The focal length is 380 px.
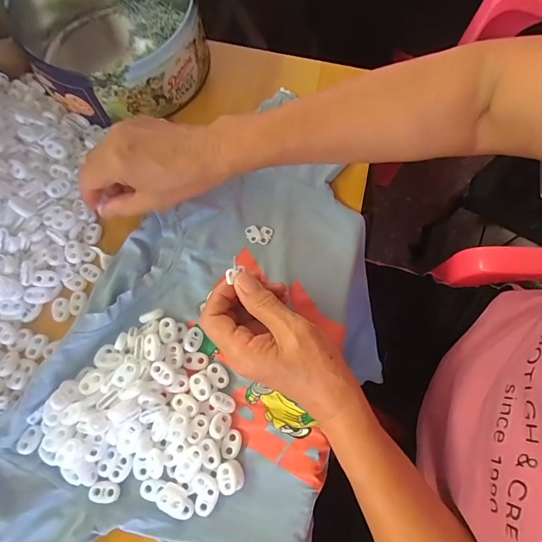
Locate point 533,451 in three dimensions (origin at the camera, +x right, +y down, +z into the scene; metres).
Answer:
(0.155, 0.107, 0.217)

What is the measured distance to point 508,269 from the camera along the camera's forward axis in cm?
41.4

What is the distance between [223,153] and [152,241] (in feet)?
0.376

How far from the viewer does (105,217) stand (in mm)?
371

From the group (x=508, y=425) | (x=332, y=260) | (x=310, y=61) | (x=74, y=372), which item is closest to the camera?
(x=508, y=425)

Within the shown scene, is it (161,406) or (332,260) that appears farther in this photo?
(332,260)

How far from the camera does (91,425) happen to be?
0.940ft

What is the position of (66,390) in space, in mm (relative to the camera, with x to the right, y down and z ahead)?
(-164, 97, 300)

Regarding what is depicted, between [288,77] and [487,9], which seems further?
[487,9]

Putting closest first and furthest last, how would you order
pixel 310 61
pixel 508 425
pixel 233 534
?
pixel 508 425, pixel 233 534, pixel 310 61

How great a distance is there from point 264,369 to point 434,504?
0.161 m

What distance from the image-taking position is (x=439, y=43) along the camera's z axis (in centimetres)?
86.1

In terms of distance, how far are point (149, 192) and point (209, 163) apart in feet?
0.185

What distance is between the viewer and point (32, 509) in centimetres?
28.1

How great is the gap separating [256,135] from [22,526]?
0.352m

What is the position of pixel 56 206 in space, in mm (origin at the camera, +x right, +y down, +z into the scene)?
(-203, -61, 364)

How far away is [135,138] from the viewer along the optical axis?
310 mm

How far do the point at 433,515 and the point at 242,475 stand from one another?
143mm

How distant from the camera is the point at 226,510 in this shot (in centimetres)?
28.6

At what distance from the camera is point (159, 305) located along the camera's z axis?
0.345 m

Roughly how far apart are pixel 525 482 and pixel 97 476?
0.973ft

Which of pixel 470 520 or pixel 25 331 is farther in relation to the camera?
pixel 25 331

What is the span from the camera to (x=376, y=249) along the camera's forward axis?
0.948 m
